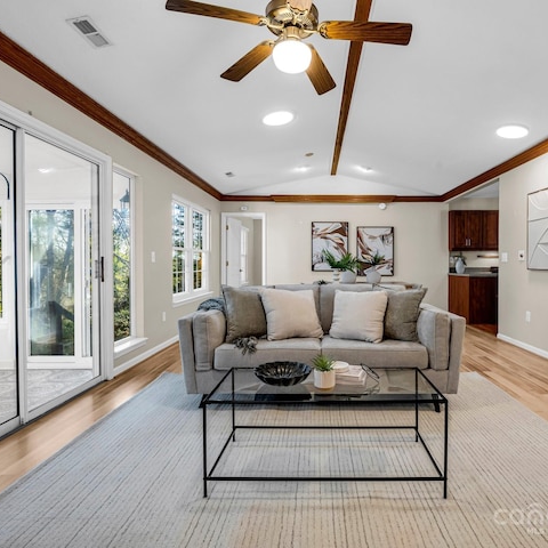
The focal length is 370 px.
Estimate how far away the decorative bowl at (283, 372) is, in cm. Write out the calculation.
Endpoints: (254, 373), (310, 373)
Physical span ≈ 30.3 cm
Span in pixels = 310 - 254 = 56 px
Distance from the camera = focal length × physical span / span in pixels = 370 × 30.3 / 56 = 200.2 cm
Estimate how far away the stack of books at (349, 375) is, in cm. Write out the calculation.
Endpoints: (335, 375), (366, 375)
Physical span ≈ 16.2 cm
Span in pixels = 366 - 335 = 31 px
Distance from the camera = focal length × physical span / span in pixels = 370 × 16.2 / 31 = 193.4 cm
